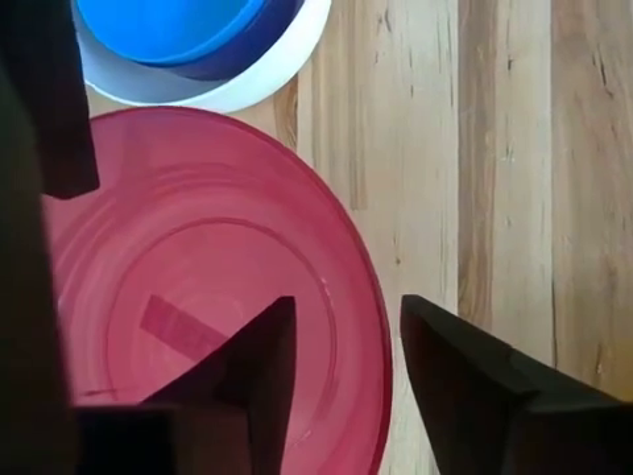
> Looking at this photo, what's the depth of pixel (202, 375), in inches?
The camera is 2.6 in from pixel (202, 375).
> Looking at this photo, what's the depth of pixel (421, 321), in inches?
The camera is 3.5 in from pixel (421, 321).
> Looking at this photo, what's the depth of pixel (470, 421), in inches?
The camera is 2.8 in from pixel (470, 421).
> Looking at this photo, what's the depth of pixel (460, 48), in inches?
The camera is 8.8 in from pixel (460, 48).
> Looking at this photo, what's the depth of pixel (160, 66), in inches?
The camera is 8.3 in from pixel (160, 66).
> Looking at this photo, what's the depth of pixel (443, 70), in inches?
The camera is 8.9 in from pixel (443, 70).
